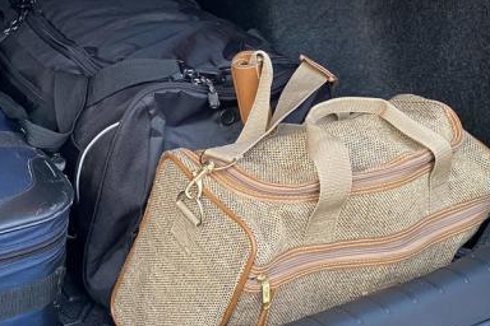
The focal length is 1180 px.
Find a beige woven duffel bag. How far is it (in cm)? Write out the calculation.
Position in the image: (296, 220)
Endpoints: (112, 301), (480, 144)
Size in the image = √((480 − 112)² + (301 − 144)²) = 400 px
Physical size ≈ 49.1 cm
Depth = focal length × physical size ÷ size in the image = 1180 × 49.1 ÷ 400 = 144.8 cm
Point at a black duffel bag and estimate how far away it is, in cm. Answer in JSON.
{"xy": [110, 77], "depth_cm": 163.7}
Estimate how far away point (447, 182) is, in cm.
150.8
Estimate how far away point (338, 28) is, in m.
1.960
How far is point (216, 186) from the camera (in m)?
1.420
